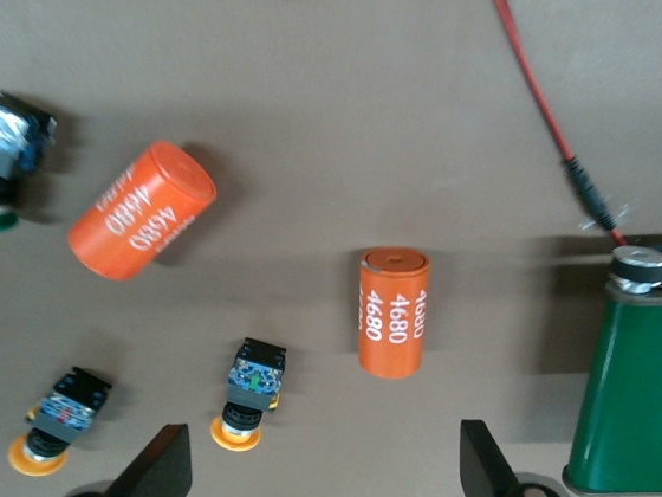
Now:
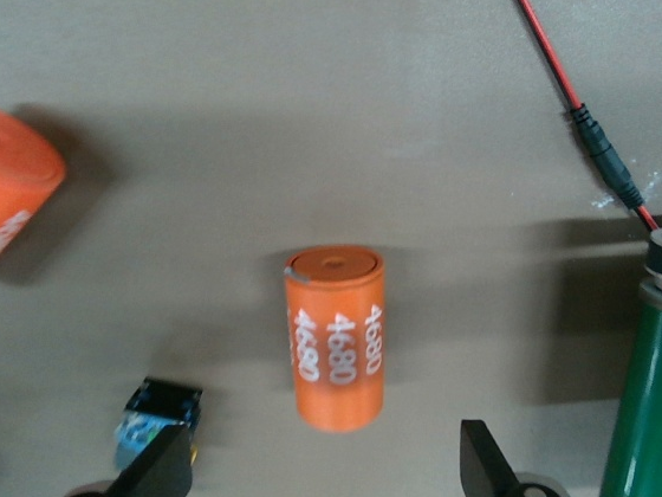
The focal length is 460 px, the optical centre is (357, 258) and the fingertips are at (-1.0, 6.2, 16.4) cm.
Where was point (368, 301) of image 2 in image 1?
[418, 287]
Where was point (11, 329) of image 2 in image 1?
[158, 297]
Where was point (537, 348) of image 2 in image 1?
[533, 330]
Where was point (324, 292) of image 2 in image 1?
[390, 279]
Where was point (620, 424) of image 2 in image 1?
[587, 394]
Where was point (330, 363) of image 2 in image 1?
[390, 328]
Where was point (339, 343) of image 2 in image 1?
[398, 314]
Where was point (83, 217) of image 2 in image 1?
[219, 219]
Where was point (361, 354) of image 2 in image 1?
[411, 323]
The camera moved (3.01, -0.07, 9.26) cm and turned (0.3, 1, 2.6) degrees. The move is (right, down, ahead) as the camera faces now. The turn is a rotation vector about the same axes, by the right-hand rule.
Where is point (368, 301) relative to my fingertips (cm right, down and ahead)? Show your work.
In image 1: (418, 287)
Lens distortion: small
Without the rotation = (418, 287) rotated by (-0.3, -1, -2.6) degrees = (411, 287)
Shift in x = 411 − 368 = 43 px
Pixels from centre = 411 − 357 = 54 px
Depth = (focal length × move right − pixels from centre × move ahead) ÷ shift = (460 × 3.01 − 54 × 9.26) ÷ 43 = (1384.6 − 500.04) ÷ 43 = 884.56 ÷ 43 = 20.6 cm
Right of the camera = (x − centre x) × depth ÷ focal length = (368 − 357) × 20.6 ÷ 460 = 0.5 cm
Down from the camera = (y − centre y) × depth ÷ focal length = (301 − 258) × 20.6 ÷ 460 = 1.9 cm
From the fingertips = (right, down, depth) − fingertips = (0.5, 1.9, 20.6) − (-1.0, 6.2, 16.4) = (1.5, -4.3, 4.2) cm
Between the fingers? no
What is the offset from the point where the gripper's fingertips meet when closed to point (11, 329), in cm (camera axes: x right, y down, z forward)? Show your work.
In image 1: (158, 297)
Lens distortion: small
Without the rotation = (158, 297) rotated by (-0.3, -1, -2.6) degrees = (150, 309)
Shift in x = 150 − 11 = 139 px
Pixels from centre = 150 − 357 = -207 px
Depth = (focal length × move right − pixels from centre × move ahead) ÷ shift = (460 × 3.01 − (-207) × 9.26) ÷ 139 = (1384.6 − (-1916.82)) ÷ 139 = 3301.42 ÷ 139 = 23.8 cm
Right of the camera ≈ -18.2 cm
Down from the camera ≈ 3.7 cm
From the fingertips = (right, down, depth) − fingertips = (-18.2, 3.7, 23.8) − (-1.0, 6.2, 16.4) = (-17.2, -2.5, 7.4) cm
Between the fingers? no
